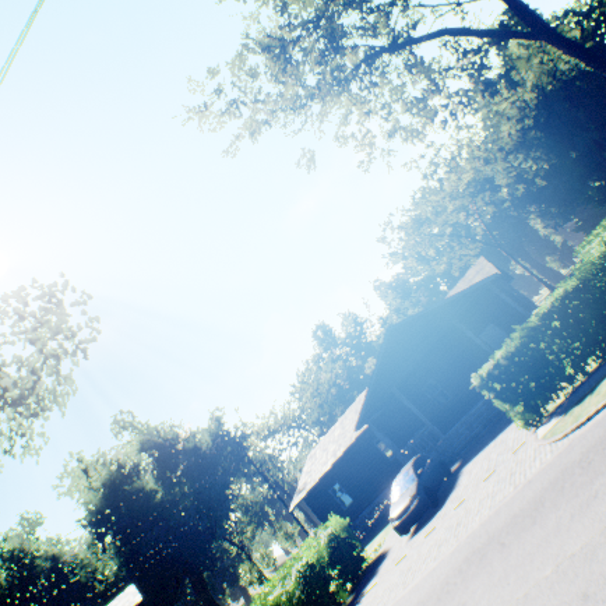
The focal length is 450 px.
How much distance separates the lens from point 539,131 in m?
45.9

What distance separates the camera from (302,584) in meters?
18.0

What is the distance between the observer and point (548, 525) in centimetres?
820

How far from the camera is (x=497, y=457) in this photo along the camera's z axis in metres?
15.8

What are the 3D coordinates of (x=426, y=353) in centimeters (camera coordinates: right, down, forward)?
(691, 266, 2562)

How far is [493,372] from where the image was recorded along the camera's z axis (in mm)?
14097

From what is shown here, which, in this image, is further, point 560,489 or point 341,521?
point 341,521

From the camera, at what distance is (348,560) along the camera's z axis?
2049cm

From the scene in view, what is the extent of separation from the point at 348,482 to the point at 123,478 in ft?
173

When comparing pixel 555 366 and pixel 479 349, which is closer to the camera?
pixel 555 366

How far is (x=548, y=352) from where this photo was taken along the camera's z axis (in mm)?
13883

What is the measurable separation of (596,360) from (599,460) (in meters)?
7.23

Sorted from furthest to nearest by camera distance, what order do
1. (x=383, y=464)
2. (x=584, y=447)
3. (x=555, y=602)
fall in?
(x=383, y=464), (x=584, y=447), (x=555, y=602)

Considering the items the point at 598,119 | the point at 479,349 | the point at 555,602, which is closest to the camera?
the point at 555,602

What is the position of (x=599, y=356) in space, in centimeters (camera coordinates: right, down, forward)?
(854, 144, 1329)

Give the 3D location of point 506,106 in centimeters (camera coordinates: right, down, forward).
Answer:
(2206, -2150, 4689)

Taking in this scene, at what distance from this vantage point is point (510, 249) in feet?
262

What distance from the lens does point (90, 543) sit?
216 feet

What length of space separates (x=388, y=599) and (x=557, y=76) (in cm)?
4969

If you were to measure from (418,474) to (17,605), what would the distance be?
6447 centimetres

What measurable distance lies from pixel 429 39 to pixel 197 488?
79584 millimetres

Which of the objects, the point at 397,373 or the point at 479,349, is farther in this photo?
the point at 479,349

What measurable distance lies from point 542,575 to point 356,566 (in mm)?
15216
